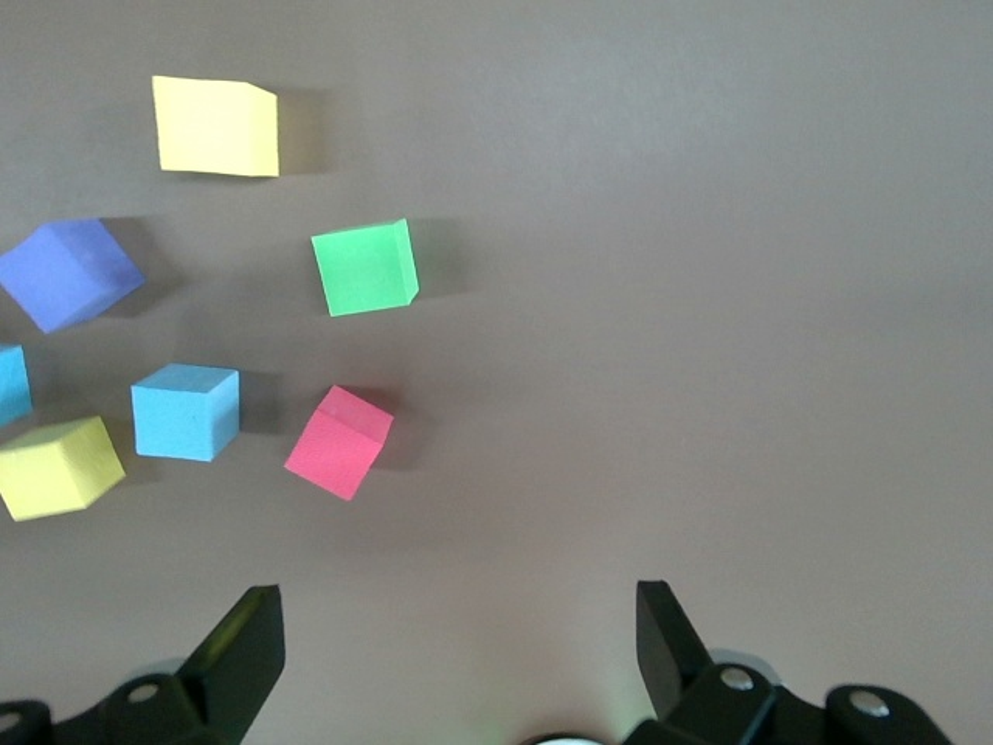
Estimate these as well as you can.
From the camera's view, which way would the green cube at pixel [365, 266] have to be slid to move it toward the gripper, left or right? Return JSON. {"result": "right"}
If the items were listed from top to bottom as they appear in the image, would the red block at pixel [339, 443] come before the green cube at pixel [365, 266]? Return JSON. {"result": "no"}
